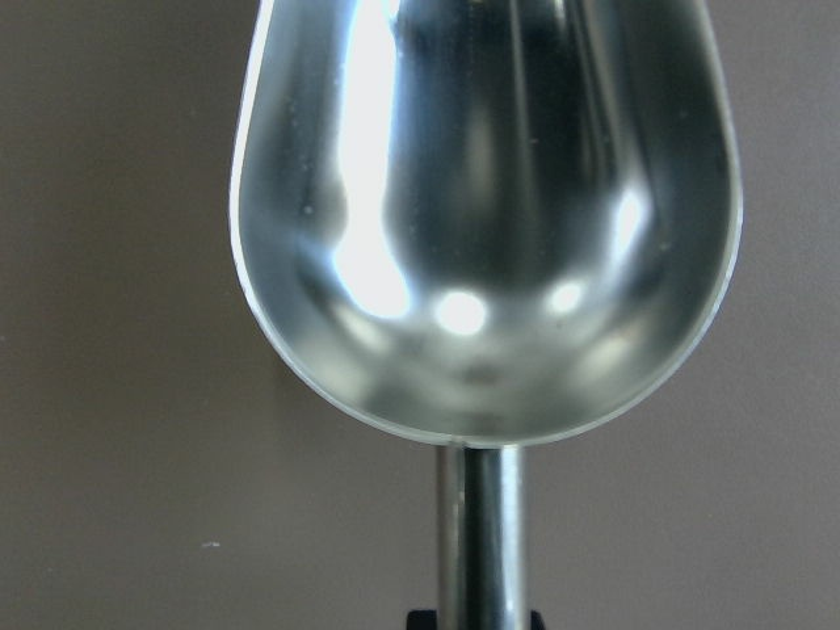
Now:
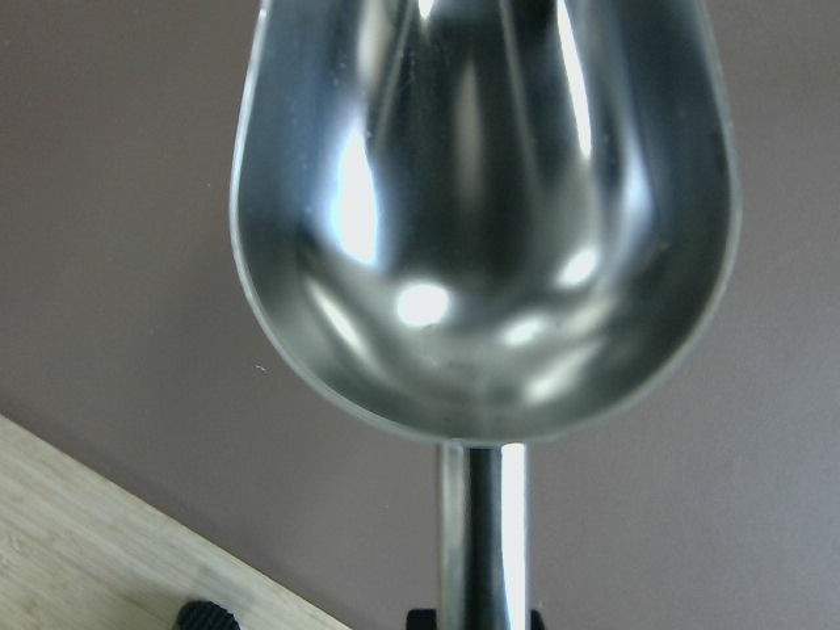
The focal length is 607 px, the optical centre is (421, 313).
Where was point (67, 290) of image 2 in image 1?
out of view
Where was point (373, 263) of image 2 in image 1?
moved
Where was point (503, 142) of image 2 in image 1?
moved
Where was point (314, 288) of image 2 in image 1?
moved
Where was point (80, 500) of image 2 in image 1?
out of view
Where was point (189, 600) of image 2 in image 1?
out of view
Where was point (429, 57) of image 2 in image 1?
moved
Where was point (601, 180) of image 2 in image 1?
moved
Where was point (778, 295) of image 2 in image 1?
out of view
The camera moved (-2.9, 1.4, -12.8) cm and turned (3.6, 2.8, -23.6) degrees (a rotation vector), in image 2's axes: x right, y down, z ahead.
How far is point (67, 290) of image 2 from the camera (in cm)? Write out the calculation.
In image 1: out of view, so can't triangulate
Depth by eye ≈ 31.0 cm
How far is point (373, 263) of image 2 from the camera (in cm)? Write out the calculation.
In image 1: it moved, so can't triangulate
Depth by eye ≈ 11.6 cm
